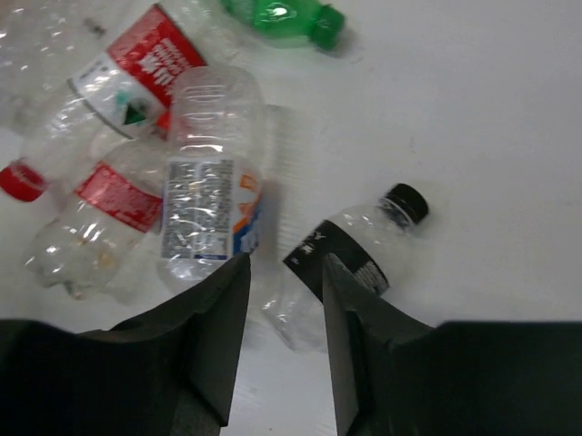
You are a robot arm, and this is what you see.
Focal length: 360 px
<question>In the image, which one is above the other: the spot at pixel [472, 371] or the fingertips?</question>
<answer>The fingertips appear above the spot at pixel [472, 371] in the image.</answer>
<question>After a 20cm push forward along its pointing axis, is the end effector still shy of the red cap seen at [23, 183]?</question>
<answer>No.</answer>
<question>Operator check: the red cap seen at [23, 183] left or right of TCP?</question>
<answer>I'm going with left.</answer>
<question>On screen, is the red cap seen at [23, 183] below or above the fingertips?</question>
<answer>In the picture, the red cap seen at [23, 183] is above the fingertips.</answer>
